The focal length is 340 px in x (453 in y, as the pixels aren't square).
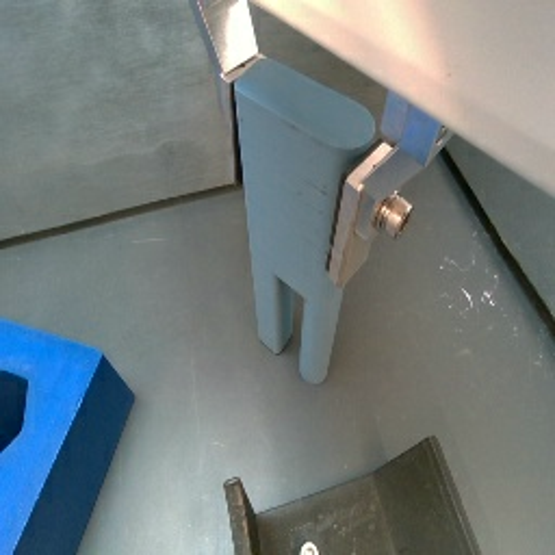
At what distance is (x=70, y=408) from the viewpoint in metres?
0.180

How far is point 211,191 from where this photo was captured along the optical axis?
319 mm

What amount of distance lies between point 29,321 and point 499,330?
356 mm

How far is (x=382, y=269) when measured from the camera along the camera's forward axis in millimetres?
270

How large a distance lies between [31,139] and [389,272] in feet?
1.023

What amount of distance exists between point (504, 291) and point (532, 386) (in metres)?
0.057

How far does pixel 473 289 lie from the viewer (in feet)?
0.842

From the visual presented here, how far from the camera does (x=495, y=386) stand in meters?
0.222

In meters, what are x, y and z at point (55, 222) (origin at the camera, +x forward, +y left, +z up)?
(0.302, 0.194, 0.039)

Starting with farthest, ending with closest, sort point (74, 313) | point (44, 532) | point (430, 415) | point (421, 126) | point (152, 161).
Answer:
point (152, 161)
point (74, 313)
point (430, 415)
point (44, 532)
point (421, 126)

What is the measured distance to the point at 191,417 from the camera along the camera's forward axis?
0.740ft

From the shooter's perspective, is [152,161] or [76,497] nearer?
[76,497]

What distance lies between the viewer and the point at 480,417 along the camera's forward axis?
0.702ft

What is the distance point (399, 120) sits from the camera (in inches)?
3.66

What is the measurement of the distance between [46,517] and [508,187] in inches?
13.74

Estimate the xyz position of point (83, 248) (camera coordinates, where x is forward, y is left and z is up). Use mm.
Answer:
(299, 166, 21)

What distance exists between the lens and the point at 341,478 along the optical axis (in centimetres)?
20.3

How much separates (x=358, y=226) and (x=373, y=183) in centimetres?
1.3

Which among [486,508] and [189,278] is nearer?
[486,508]

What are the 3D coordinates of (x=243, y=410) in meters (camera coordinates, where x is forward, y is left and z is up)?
(0.226, 0.018, -0.065)

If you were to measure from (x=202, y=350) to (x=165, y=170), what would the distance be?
135 mm

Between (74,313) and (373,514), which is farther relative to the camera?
(74,313)

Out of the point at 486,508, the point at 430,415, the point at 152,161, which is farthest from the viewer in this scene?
the point at 152,161
